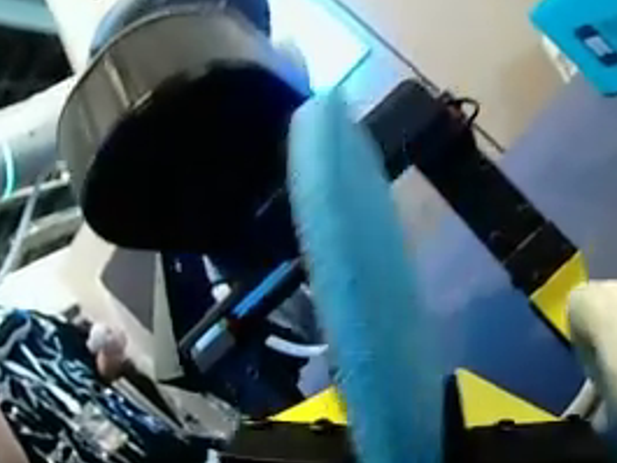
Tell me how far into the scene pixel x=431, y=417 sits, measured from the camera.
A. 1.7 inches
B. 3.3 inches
B. 3.3 inches
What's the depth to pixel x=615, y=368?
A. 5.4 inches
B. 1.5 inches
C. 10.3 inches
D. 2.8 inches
D. 2.8 inches
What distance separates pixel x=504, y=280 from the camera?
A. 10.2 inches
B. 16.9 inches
B. 16.9 inches
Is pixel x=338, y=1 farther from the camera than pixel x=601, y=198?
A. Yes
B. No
A. Yes
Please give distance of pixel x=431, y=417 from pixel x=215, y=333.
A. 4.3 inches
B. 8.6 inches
A. 4.3 inches
